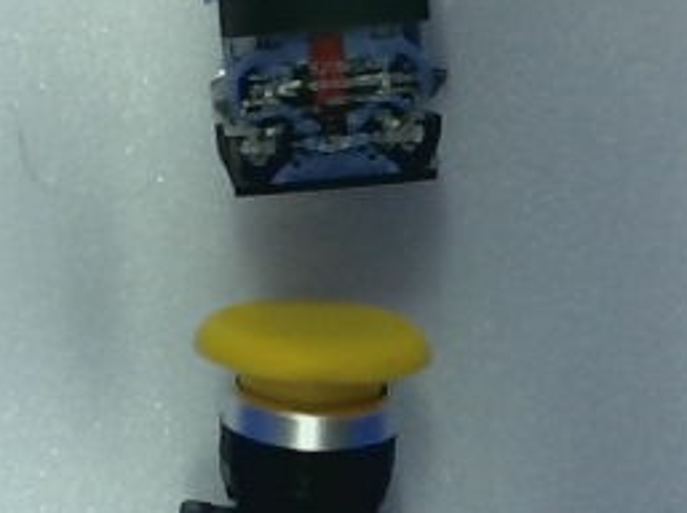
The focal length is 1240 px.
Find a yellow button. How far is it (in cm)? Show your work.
Position in the image: (292, 351)
Opposite edges: (201, 355), (429, 355)
Size in pixels = 429 - 201 = 228 px
Physical size ≈ 3.8 cm
Depth = focal length · physical size / size in pixels = 1240 · 3.8 / 228 = 20.7 cm
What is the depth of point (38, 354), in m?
0.22
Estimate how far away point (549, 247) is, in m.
0.22
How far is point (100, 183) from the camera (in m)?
0.22
